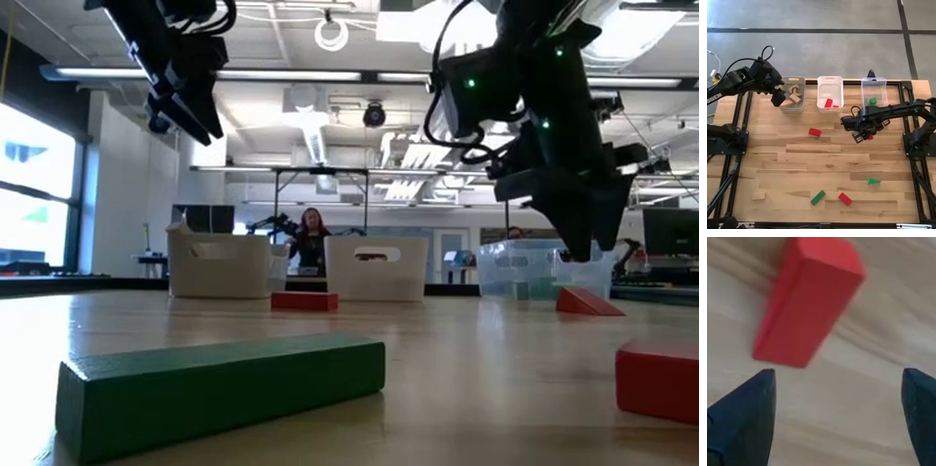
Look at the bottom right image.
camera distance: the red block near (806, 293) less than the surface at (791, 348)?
Yep.
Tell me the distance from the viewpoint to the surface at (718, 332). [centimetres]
Looks like 15.4 centimetres.
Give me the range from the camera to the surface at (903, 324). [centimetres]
Close to 18.8 centimetres.
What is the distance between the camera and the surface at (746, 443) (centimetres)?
Close to 7.3 centimetres.
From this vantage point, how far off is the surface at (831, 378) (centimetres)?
The depth is 18.7 centimetres.
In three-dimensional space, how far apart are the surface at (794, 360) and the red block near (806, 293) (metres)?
Around 0.041 metres.
